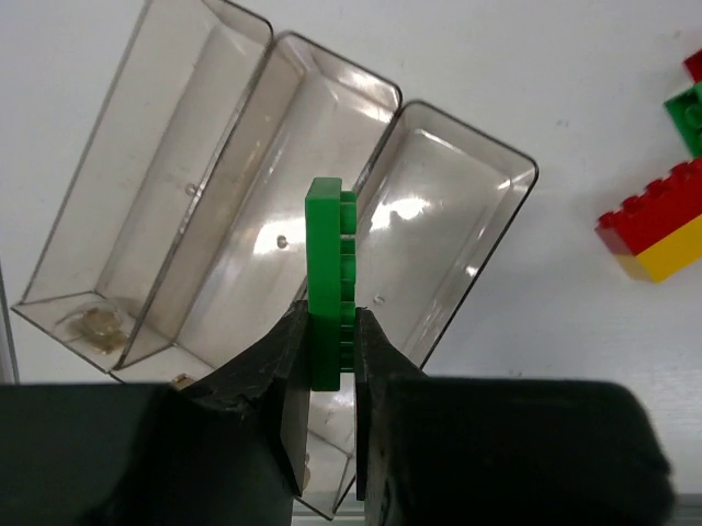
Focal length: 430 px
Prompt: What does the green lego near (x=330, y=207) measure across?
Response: 0.014 m

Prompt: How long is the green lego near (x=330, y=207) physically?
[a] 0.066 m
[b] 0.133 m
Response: a

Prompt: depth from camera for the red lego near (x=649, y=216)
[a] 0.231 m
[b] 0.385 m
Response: a

